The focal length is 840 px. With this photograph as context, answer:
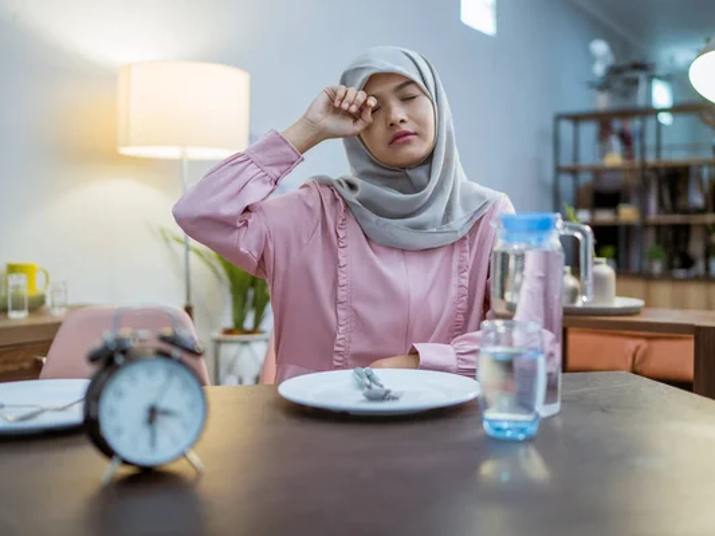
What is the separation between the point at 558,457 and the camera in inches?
30.7

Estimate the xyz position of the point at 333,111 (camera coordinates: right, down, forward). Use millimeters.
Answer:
(-47, -304, 1638)

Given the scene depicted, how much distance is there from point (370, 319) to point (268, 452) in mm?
871

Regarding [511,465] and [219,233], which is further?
[219,233]

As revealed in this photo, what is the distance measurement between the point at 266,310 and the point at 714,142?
13.8 ft

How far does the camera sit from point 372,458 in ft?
2.52

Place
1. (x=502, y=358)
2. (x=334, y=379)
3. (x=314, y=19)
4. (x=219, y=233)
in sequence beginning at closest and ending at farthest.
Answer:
(x=502, y=358) < (x=334, y=379) < (x=219, y=233) < (x=314, y=19)

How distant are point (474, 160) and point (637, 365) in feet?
7.76

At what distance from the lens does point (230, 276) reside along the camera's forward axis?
11.2ft

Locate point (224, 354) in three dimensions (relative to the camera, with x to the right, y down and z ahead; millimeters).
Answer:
(-521, 339, 3300)

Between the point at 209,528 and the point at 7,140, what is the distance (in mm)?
2445

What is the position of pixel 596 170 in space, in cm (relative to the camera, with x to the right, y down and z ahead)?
(189, -77, 668)

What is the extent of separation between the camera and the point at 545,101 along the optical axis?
6.57 m

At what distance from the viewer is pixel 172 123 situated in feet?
9.20

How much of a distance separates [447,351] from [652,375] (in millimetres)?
2308

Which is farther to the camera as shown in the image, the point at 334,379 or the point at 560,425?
the point at 334,379

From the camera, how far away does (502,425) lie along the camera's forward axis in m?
0.85

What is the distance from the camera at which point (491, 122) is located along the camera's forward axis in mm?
5748

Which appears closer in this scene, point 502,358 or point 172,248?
point 502,358

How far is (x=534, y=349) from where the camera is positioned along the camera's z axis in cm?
84

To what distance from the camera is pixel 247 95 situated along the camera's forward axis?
120 inches

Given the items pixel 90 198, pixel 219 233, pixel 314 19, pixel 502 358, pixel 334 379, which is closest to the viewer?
pixel 502 358

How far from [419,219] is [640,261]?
5.45 metres
